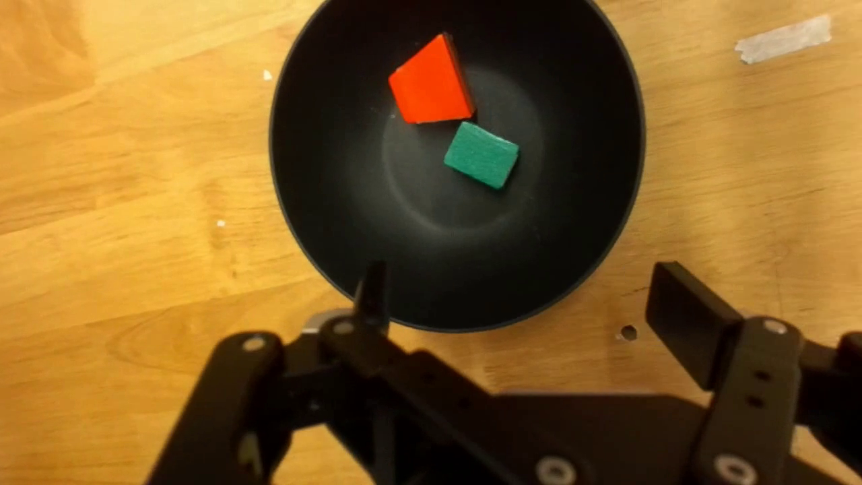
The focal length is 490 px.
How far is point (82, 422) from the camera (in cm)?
37.3
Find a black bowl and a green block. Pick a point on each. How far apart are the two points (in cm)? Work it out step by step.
Black bowl: at (336, 195), depth ≈ 26.8 cm
Green block: at (481, 155), depth ≈ 24.5 cm
Difference in the image plane ≈ 7.9 cm
Depth difference = 26.8 − 24.5 = 2.3 cm
Distance = √(difference in the image plane² + depth difference²) = √(7.9² + 2.3²) = 8.2 cm
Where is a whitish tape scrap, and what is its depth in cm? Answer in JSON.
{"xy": [784, 39], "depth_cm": 24.4}
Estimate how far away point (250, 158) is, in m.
0.31
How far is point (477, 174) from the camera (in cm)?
24.8
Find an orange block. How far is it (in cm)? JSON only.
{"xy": [432, 85], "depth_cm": 23.7}
